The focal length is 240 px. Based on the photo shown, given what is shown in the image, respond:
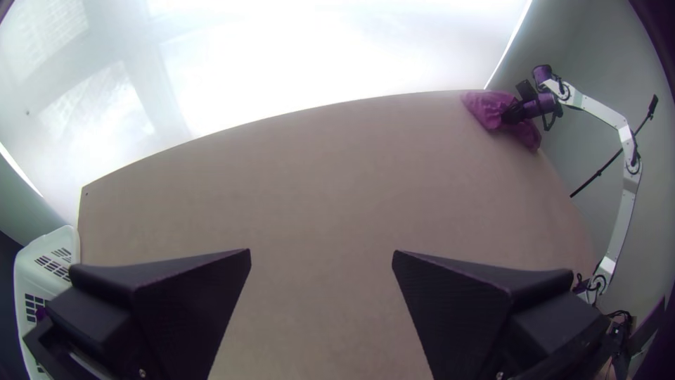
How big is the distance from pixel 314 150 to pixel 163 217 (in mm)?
282

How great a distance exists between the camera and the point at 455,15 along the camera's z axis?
0.55 m

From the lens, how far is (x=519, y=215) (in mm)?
392

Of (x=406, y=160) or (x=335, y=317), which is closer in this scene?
(x=335, y=317)

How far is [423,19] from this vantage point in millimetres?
550

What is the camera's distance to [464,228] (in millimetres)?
367

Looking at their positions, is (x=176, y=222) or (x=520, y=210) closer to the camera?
(x=176, y=222)

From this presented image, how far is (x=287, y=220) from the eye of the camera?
1.146 feet

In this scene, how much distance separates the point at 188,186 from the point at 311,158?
0.22 m

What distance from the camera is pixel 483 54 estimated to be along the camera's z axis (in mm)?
705

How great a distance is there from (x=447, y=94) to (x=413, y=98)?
0.14m

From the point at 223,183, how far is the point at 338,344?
0.969 feet

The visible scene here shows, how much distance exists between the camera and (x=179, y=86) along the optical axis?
0.48m

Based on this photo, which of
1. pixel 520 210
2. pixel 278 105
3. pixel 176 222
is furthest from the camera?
pixel 278 105

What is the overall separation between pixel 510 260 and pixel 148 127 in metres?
0.90

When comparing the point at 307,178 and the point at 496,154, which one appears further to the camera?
the point at 496,154

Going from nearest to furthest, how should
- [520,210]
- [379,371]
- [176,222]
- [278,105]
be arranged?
1. [379,371]
2. [176,222]
3. [520,210]
4. [278,105]

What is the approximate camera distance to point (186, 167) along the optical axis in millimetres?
380

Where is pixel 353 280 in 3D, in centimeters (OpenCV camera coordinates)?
(4.5, 11.6, 31.4)

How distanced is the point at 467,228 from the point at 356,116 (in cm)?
30.5

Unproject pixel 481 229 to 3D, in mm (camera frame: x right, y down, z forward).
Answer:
(295, 62, 369)

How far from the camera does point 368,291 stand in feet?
1.01

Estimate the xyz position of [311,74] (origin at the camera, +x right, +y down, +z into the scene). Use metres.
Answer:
(-0.024, -0.335, 0.616)
